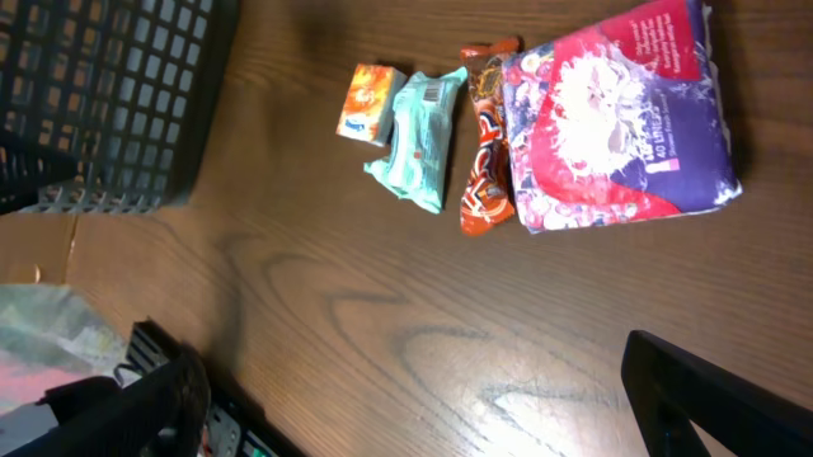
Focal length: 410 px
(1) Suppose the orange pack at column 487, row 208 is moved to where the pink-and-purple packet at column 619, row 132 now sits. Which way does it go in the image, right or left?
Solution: Right
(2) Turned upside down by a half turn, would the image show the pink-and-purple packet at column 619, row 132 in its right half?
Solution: No
